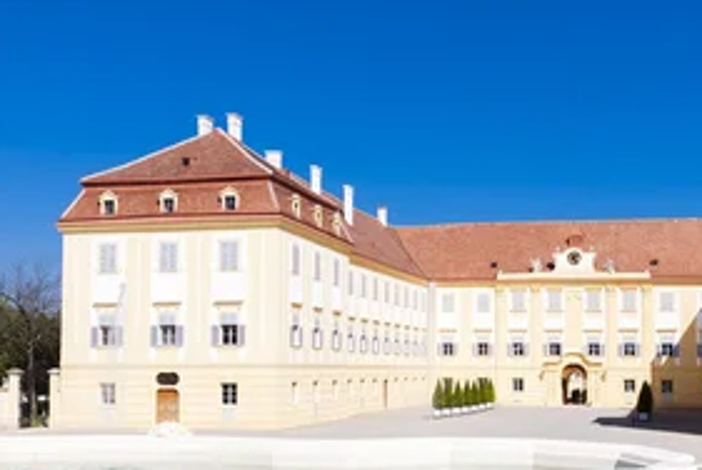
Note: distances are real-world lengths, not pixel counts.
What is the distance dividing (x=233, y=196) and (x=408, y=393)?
21306mm

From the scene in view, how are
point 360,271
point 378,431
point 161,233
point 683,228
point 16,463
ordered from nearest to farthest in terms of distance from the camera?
point 16,463
point 378,431
point 161,233
point 360,271
point 683,228

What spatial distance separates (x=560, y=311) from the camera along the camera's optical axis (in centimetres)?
6541

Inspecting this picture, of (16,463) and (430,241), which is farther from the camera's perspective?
(430,241)

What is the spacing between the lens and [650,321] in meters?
63.7

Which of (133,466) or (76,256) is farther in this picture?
(76,256)

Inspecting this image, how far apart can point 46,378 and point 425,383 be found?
20077 mm

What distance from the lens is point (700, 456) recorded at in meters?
29.6

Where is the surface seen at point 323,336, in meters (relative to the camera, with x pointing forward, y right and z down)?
(48.68, -1.09, 4.08)

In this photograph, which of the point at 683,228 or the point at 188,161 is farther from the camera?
the point at 683,228

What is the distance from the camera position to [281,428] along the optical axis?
42.7 meters

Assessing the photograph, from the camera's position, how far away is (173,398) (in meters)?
44.9

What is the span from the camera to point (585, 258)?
6585 cm

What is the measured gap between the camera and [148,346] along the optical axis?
45.4m

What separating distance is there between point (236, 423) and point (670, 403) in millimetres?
28324

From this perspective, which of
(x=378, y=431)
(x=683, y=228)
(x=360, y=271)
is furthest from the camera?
(x=683, y=228)

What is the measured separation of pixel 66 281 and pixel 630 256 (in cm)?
3297

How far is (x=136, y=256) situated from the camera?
151ft

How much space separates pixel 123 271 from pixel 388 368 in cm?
1693

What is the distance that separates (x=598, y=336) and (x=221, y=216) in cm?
2787

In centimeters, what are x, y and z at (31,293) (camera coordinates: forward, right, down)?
(5972, -1553, 284)

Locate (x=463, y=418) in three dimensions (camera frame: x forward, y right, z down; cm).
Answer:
(5045, 475, 774)

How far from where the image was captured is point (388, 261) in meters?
60.2
